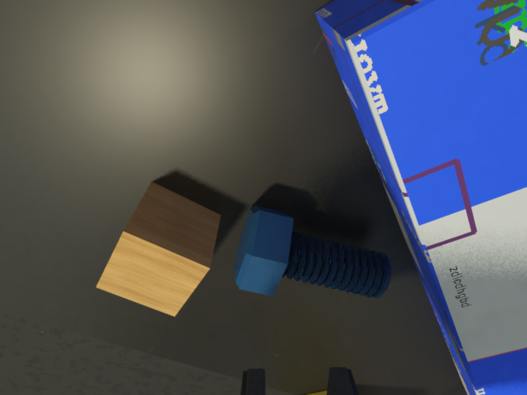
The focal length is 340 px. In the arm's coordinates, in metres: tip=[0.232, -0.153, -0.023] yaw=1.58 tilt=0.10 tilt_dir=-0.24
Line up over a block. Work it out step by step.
Block: at (162, 251)
Spot straight below the gripper: (288, 271)
Gap right in the image ≈ -0.047 m
Gap up in the image ≈ 0.042 m
Image right, in the arm's axes = (cos(yaw), sin(yaw)) = (cos(1.58), sin(1.58)) = (-0.009, 1.000)
Image up, in the arm's axes = (-sin(yaw), cos(yaw)) = (-1.000, -0.009)
Move = gap right × image right + gap up × image up = -0.047 × (-0.009, 1.000) + 0.042 × (-1.000, -0.009) = (-0.042, -0.047) m
New position = tip + move = (0.232, -0.153) + (-0.042, -0.047) = (0.190, -0.200) m
Distance to move = √((-0.042)² + (-0.047)²) = 0.063 m
Lined up to begin with (within 0.02 m)? 0.063 ≥ 0.02, so no
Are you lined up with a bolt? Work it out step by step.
Bolt: at (304, 259)
Spot straight below the gripper: (288, 271)
Gap right in the image ≈ 0.004 m
Gap up in the image ≈ 0.029 m
Image right, in the arm's axes = (cos(yaw), sin(yaw)) = (cos(1.58), sin(1.58)) = (-0.009, 1.000)
Image up, in the arm's axes = (-sin(yaw), cos(yaw)) = (-1.000, -0.009)
Move = gap right × image right + gap up × image up = 0.004 × (-0.009, 1.000) + 0.029 × (-1.000, -0.009) = (-0.029, 0.004) m
New position = tip + move = (0.232, -0.153) + (-0.029, 0.004) = (0.203, -0.149) m
Distance to move = √((-0.029)² + 0.004²) = 0.029 m
Lined up (within 0.02 m)? 0.029 ≥ 0.02, so no
